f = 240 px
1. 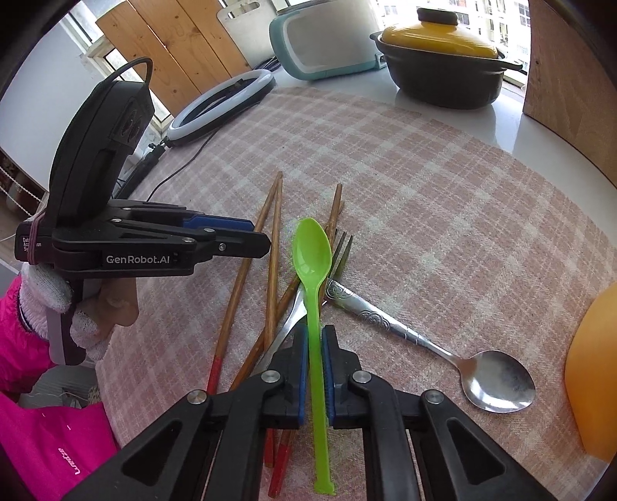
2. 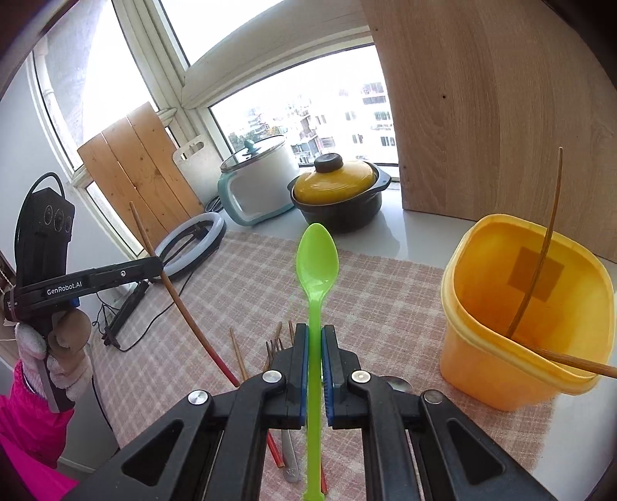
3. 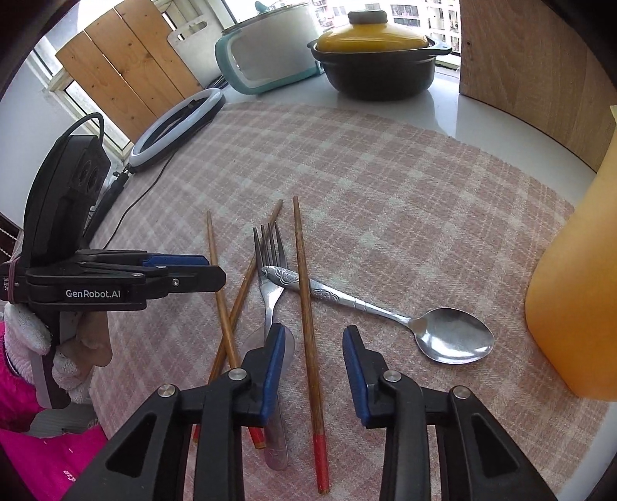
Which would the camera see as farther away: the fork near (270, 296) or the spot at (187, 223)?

the spot at (187, 223)

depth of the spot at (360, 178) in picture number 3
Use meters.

0.190 m

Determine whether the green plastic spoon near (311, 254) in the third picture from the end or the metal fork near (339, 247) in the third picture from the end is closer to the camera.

the green plastic spoon

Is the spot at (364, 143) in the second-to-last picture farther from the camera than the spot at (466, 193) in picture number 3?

yes

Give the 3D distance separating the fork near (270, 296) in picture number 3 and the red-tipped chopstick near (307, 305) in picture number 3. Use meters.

0.030 m

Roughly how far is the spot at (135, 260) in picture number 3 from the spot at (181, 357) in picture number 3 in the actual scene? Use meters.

0.092 m

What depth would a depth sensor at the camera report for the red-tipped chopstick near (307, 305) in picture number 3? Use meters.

0.156 m

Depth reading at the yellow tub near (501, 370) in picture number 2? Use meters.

0.102 m

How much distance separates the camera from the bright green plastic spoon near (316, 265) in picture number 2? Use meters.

0.137 m

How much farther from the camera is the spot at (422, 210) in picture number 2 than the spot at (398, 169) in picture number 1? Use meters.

0.209 m

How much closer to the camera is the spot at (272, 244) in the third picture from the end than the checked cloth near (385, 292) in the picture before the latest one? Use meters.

0.119 m

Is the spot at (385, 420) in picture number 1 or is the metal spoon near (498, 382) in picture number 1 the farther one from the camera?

the metal spoon near (498, 382) in picture number 1

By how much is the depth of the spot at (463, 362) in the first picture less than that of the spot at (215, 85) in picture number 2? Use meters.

0.347 m

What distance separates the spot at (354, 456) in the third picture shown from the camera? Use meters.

0.111 m

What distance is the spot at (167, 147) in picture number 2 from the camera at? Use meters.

0.558 m

